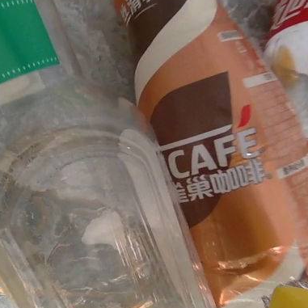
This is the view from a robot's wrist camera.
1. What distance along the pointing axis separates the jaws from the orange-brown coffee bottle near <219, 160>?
Approximately 2.6 cm.
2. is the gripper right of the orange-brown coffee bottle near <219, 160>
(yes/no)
No.
